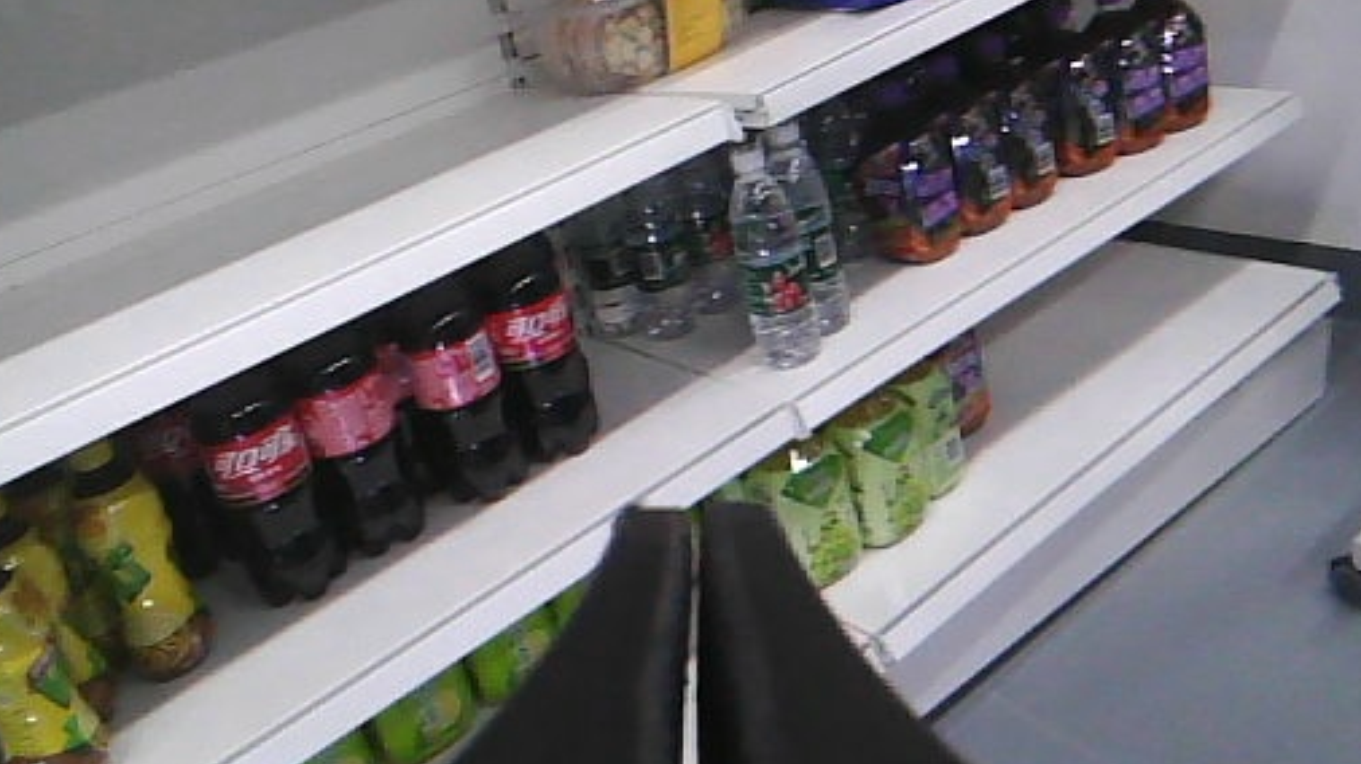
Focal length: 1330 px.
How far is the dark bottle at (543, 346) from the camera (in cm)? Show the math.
Actual size ≈ 7.3 cm
Edges: (498, 358), (577, 339)
Size in the image = √((577 − 498)² + (358 − 339)²) = 81 px
Depth = focal length × actual size ÷ size in the image = 1330 × 7.3 ÷ 81 = 119.9 cm
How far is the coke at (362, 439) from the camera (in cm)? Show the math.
Actual size ≈ 6.9 cm
Edges: (310, 453), (393, 432)
Size in the image = √((393 − 310)² + (453 − 432)²) = 86 px
Depth = focal length × actual size ÷ size in the image = 1330 × 6.9 ÷ 86 = 106.7 cm
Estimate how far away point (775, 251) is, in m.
1.26
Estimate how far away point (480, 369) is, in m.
1.15
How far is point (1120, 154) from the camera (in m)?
1.60
